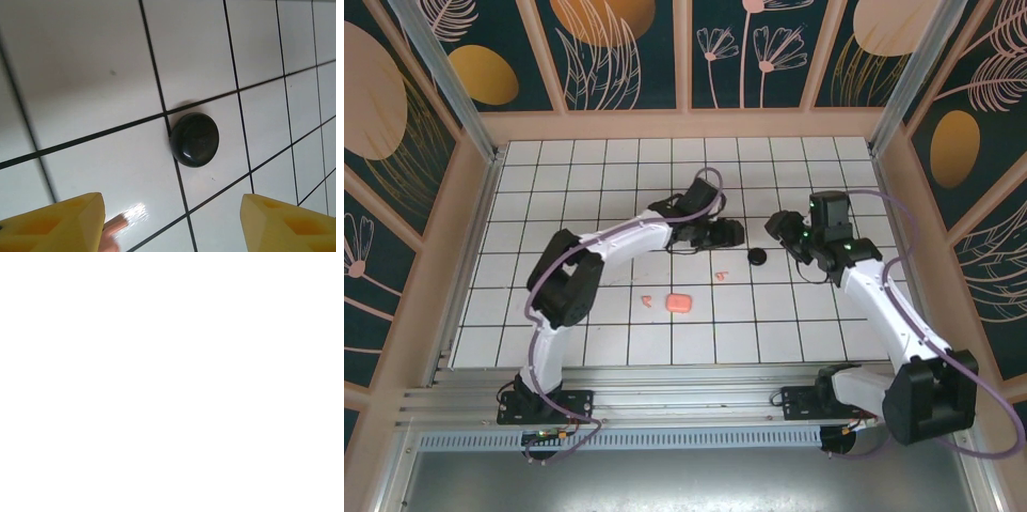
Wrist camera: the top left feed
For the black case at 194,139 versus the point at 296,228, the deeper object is the black case at 194,139.
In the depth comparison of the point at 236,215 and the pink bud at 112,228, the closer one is the pink bud at 112,228.
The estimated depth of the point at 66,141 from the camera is 5.8 inches.
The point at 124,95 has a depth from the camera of 6.6 inches.
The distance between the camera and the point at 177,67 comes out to 7.6 inches.
